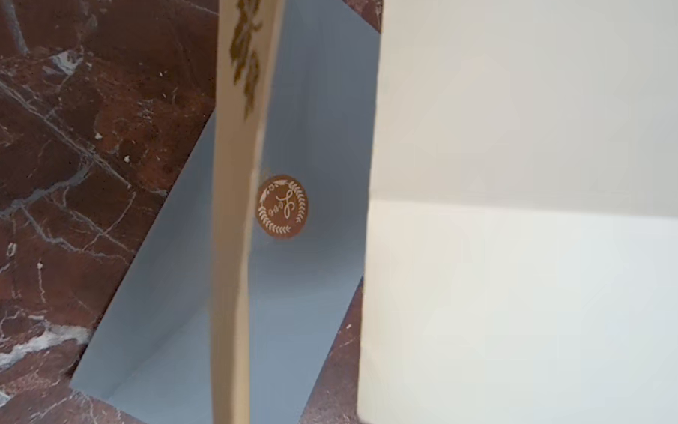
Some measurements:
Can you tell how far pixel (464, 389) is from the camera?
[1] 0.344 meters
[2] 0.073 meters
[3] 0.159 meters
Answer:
[3] 0.159 meters
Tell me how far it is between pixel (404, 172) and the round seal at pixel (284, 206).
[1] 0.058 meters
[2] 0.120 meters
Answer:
[2] 0.120 meters
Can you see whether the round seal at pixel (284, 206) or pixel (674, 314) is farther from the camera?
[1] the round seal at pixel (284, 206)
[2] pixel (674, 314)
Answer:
[1] the round seal at pixel (284, 206)
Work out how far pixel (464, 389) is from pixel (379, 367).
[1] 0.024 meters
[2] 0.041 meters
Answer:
[1] 0.024 meters
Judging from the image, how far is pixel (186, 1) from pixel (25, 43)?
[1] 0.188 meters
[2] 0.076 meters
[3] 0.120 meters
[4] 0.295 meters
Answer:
[2] 0.076 meters
